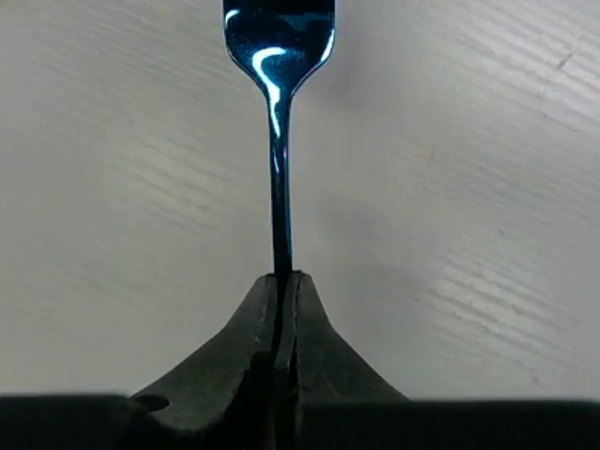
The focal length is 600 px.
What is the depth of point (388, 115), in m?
0.169
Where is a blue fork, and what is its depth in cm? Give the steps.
Position in the image: (279, 23)
Edge pixels: (235, 63), (326, 58)
Span in pixels = sqrt((326 - 235)^2 + (63 - 58)^2) = 91 px
True span: about 2.0 cm
Depth = focal length * true span / span in pixels = 600 * 2.0 / 91 = 13.2 cm
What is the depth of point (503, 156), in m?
0.170
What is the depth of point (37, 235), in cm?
18.9
